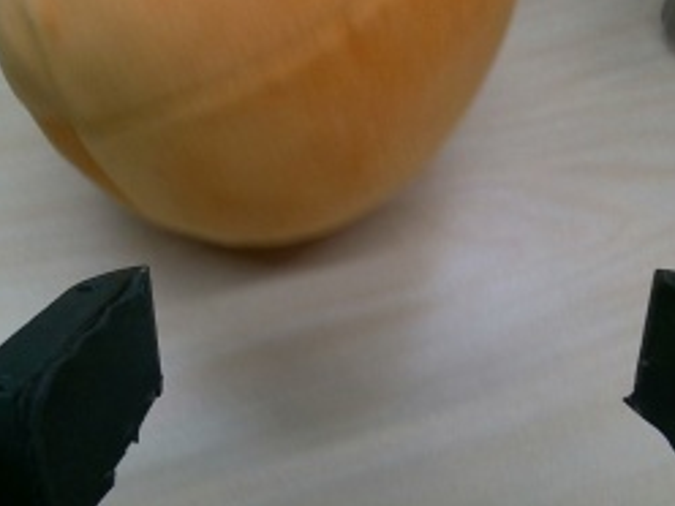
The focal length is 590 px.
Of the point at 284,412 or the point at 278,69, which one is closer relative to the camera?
the point at 278,69

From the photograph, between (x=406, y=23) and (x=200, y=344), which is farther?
(x=200, y=344)

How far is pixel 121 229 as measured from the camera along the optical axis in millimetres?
183

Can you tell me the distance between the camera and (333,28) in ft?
0.352

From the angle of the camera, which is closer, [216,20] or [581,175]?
[216,20]

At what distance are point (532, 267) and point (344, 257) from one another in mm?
56

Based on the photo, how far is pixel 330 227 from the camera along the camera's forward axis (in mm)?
150

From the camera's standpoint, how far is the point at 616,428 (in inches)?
5.87

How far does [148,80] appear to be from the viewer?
0.108 metres

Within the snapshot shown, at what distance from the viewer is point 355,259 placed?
0.178 m

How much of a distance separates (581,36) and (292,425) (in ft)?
0.641

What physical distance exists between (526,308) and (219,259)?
0.299ft

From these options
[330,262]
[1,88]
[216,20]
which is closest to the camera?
[216,20]

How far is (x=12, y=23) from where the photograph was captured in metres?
0.113

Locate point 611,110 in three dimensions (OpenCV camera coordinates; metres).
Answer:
(0.100, -0.052, 0.216)

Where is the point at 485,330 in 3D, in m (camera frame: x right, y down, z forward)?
(0.042, 0.022, 0.165)

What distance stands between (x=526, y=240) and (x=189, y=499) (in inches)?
4.76

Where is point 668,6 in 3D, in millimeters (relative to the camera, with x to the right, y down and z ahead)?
(142, -106, 253)

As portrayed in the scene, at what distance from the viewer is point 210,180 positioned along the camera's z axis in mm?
124

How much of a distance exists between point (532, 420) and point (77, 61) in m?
0.132

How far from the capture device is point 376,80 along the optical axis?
0.116 meters

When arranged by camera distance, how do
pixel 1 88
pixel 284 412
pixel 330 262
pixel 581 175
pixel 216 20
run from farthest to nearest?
pixel 1 88
pixel 581 175
pixel 330 262
pixel 284 412
pixel 216 20
